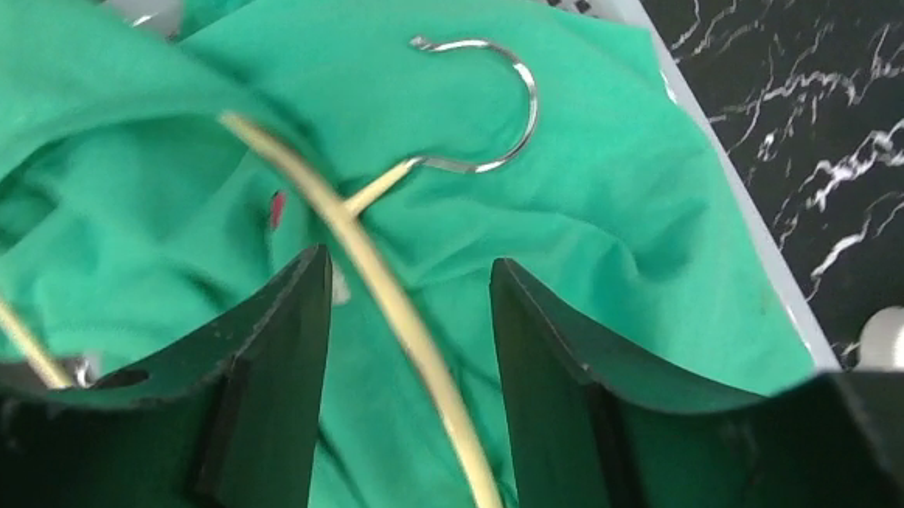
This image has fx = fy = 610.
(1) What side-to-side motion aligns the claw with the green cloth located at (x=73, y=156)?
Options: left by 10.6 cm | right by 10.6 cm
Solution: left by 10.6 cm
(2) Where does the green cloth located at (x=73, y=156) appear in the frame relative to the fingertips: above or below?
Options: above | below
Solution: above
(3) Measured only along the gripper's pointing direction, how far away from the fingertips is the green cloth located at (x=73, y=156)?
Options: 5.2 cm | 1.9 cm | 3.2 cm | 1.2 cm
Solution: 5.2 cm
